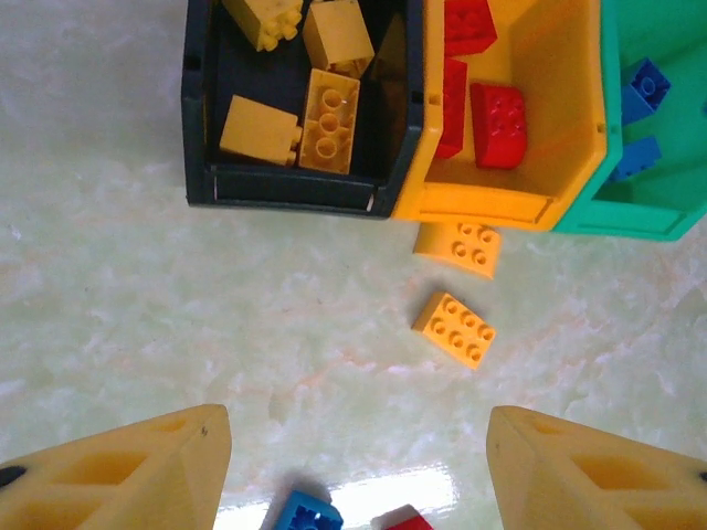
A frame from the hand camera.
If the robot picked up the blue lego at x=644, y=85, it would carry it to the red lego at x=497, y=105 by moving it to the left in the frame.
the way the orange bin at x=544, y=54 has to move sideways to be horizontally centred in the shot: left.
